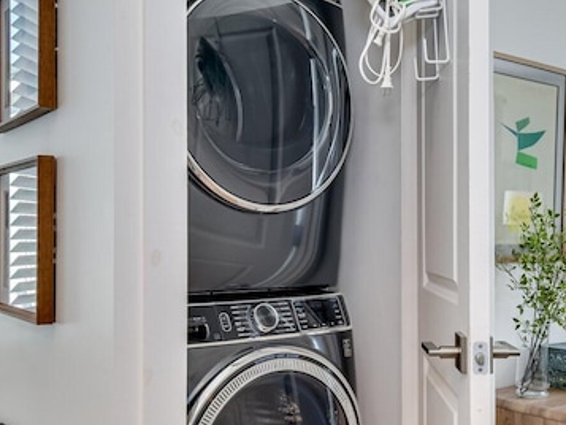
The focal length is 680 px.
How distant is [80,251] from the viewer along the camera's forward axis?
5.14ft

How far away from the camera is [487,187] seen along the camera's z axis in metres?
1.37

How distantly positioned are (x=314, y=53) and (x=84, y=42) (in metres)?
0.62

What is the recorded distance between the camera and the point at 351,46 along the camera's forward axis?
2036 mm

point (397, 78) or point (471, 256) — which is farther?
point (397, 78)

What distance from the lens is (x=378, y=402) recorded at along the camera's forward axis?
1971 millimetres

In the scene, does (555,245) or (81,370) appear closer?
(81,370)

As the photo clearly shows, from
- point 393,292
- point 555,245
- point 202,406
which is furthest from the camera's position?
point 555,245

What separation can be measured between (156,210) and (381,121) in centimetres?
82

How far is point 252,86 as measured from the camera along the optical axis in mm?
1776

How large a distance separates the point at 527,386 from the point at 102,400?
4.70 ft

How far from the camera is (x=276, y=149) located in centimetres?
181

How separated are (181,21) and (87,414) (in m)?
0.86

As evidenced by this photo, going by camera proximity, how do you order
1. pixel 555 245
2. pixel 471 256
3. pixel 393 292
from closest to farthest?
pixel 471 256 → pixel 393 292 → pixel 555 245

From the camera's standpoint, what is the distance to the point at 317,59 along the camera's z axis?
1.89 m

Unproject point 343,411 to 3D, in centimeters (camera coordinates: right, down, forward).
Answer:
(16, 54, 184)

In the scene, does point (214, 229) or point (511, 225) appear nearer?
point (214, 229)

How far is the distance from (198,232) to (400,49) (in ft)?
2.42

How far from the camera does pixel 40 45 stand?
1725 millimetres

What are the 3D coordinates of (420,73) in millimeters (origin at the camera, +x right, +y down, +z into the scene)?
(356, -359, 1732)

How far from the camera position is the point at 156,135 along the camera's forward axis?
1395 millimetres

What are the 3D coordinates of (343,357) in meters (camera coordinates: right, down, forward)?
(0.17, 0.40, 1.88)

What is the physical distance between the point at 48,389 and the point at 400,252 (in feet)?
3.18
